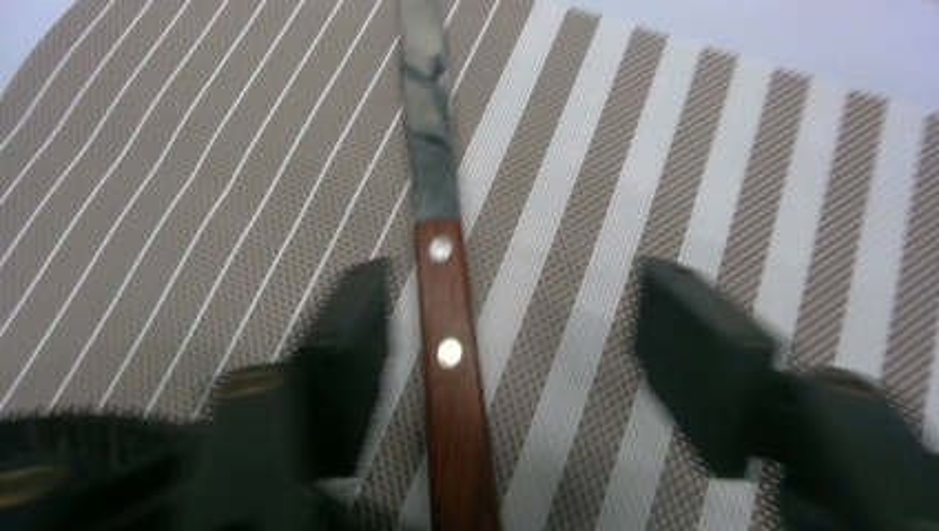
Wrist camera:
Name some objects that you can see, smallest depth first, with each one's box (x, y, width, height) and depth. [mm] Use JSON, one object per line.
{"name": "wooden handle knife", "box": [401, 0, 97, 529], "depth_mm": 114}
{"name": "striped placemat", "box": [0, 0, 939, 529], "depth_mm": 147}

